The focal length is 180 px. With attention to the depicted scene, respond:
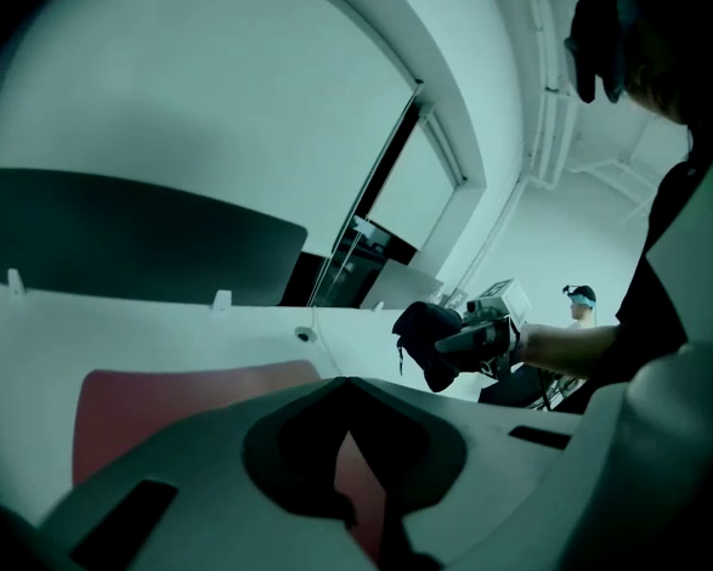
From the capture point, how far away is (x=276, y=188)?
0.491 m

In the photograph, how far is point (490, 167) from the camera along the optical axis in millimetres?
1034

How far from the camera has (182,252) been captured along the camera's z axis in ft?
0.878

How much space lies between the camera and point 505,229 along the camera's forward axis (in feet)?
6.170

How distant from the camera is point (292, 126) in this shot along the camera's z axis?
0.411 meters

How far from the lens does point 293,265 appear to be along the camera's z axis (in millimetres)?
451

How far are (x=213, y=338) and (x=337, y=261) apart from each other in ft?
2.295

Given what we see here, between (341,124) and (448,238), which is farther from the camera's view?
(448,238)

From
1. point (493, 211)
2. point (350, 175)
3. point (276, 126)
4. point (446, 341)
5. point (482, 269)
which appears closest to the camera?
point (446, 341)

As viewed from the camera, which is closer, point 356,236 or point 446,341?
point 446,341

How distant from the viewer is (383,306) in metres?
0.911

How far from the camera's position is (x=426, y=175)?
97.1 cm

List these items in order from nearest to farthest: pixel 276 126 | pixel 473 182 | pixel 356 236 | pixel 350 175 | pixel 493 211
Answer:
pixel 276 126 < pixel 350 175 < pixel 356 236 < pixel 473 182 < pixel 493 211

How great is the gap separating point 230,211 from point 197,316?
0.768 ft

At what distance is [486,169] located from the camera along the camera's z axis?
101.3 centimetres

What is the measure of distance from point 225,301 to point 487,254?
2.544 meters

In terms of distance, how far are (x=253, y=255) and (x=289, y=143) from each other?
35.6 centimetres

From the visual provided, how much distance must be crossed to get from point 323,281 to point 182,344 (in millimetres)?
717

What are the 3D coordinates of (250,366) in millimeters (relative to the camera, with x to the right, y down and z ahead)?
(-203, 157, 304)

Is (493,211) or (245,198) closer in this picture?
(245,198)

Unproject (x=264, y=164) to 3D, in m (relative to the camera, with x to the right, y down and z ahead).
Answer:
(-0.254, -0.343, 0.426)

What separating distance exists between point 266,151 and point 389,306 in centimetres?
83.5

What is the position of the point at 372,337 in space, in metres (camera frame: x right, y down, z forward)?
(0.060, 0.193, 0.670)
